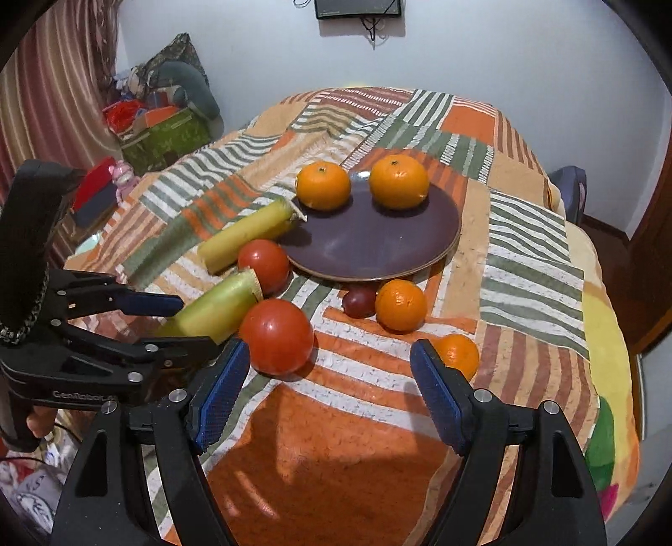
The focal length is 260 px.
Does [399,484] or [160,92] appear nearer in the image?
[399,484]

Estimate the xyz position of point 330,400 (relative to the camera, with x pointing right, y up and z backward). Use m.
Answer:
(0.001, -0.074, -0.147)

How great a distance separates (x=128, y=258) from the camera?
259mm

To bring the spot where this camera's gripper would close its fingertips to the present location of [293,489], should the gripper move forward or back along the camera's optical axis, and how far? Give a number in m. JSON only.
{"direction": "back", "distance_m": 0.029}

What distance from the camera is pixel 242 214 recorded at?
29.9 cm

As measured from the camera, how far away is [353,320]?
0.185 m

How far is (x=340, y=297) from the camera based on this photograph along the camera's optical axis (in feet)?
0.672

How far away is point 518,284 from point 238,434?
0.839 feet

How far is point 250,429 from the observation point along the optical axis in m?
0.126

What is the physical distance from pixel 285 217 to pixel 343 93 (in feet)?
1.545

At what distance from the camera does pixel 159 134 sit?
1028mm

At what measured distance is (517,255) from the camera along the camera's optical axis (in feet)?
0.665

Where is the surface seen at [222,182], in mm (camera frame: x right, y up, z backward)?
(-151, 137, -332)

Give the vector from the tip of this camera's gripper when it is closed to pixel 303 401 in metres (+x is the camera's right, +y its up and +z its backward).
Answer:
(-0.016, -0.038, -0.017)

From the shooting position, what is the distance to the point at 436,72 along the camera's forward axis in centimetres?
85.2

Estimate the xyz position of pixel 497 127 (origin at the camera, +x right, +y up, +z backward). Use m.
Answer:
(0.383, 0.341, -0.419)

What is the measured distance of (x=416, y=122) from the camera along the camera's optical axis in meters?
0.435

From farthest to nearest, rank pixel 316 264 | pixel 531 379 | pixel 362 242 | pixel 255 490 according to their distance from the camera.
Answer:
1. pixel 362 242
2. pixel 316 264
3. pixel 531 379
4. pixel 255 490

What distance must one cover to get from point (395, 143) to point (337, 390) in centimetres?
40.0

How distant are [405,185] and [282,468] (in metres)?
0.255

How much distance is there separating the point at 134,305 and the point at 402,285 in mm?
194

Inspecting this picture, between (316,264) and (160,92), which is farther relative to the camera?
(160,92)

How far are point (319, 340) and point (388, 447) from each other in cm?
8.6

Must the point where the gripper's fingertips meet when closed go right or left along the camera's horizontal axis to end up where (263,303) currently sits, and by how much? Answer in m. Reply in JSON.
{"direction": "left", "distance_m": 0.043}

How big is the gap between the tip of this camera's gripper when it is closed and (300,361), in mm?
30

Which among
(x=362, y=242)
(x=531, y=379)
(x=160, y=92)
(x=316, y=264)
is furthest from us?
(x=160, y=92)

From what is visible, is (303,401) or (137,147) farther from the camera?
(137,147)
